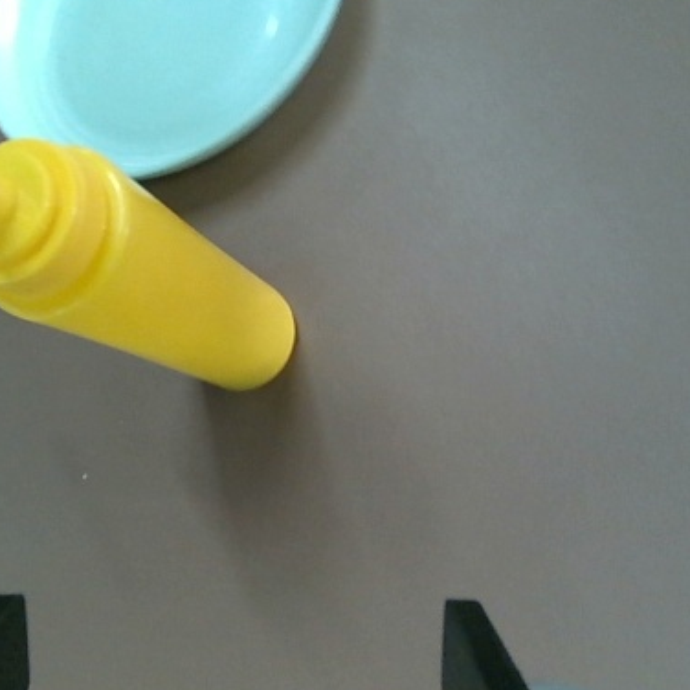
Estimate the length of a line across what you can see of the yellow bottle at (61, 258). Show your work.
Actual span ≈ 4.5 cm
Opposite edges: (43, 324), (92, 153)
Span in pixels = √((92 − 43)² + (324 − 153)²) = 178 px
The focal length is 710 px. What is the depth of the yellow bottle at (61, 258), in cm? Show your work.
Depth = focal length × actual span / span in pixels = 710 × 4.5 / 178 = 17.9 cm
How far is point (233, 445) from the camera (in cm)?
30.1
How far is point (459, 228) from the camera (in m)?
0.286
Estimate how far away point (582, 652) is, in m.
0.241
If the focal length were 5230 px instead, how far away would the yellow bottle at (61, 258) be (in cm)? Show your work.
Depth = focal length × actual span / span in pixels = 5230 × 4.5 / 178 = 132.2 cm
